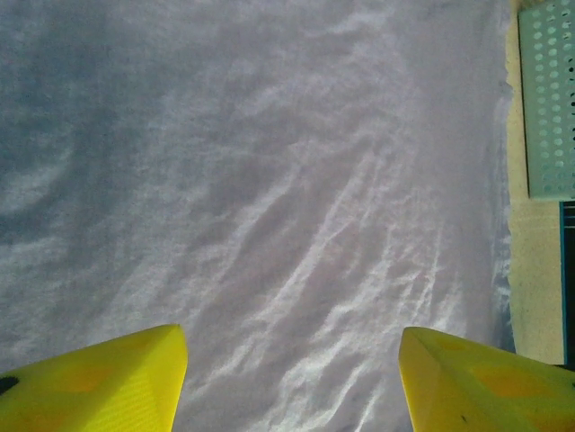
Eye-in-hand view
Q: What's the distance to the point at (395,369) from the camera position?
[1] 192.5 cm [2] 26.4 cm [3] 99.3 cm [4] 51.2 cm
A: 2
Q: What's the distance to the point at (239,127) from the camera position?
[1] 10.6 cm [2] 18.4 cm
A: 2
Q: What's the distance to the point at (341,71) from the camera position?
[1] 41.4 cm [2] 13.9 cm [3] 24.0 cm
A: 3
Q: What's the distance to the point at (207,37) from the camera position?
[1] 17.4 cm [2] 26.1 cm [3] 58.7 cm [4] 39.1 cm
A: 1
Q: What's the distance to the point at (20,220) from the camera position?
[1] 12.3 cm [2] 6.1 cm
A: 1
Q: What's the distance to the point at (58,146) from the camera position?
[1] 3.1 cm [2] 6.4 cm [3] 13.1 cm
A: 3
